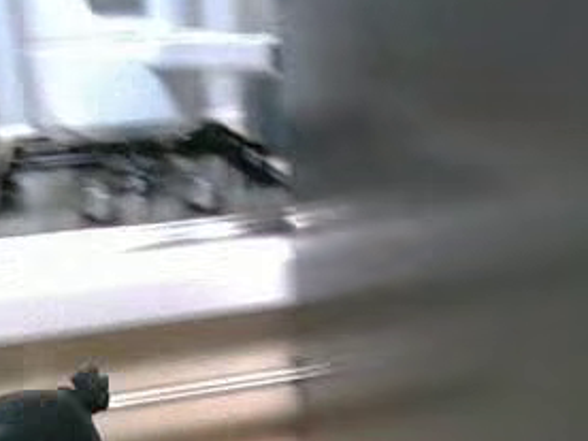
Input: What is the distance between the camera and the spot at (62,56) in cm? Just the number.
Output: 83.3
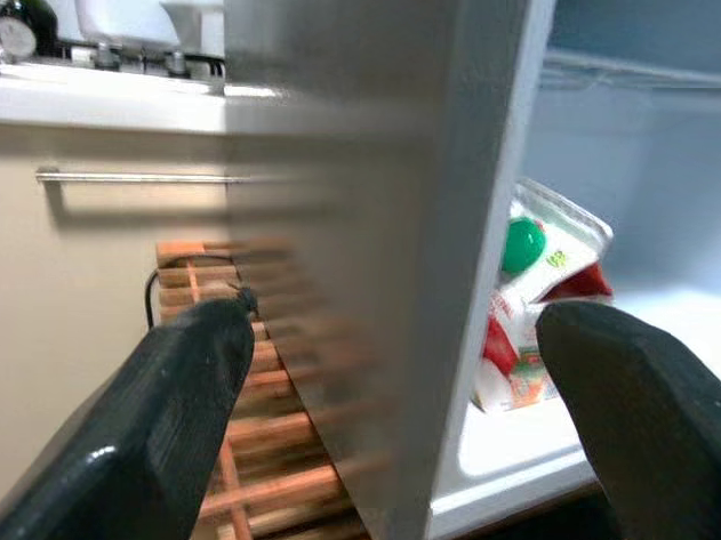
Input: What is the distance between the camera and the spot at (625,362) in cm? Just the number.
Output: 7.2
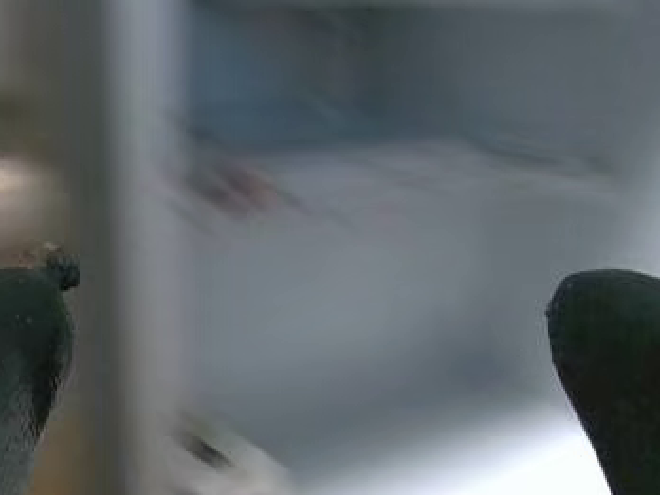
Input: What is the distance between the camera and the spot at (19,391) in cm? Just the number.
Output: 8.1
